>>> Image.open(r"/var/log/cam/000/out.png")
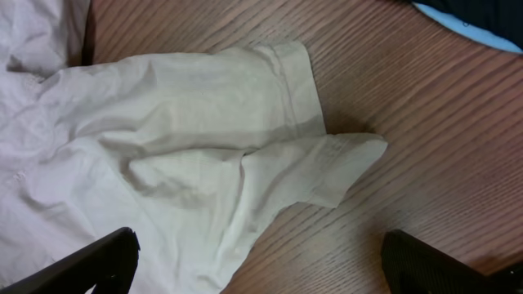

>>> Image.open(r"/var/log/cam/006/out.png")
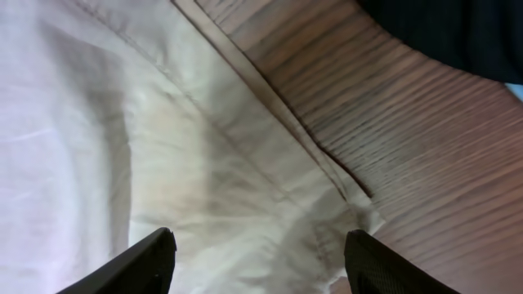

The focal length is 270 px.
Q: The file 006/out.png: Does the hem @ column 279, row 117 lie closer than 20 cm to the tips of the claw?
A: yes
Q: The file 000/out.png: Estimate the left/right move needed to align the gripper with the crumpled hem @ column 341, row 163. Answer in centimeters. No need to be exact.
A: 8 cm right, roughly.
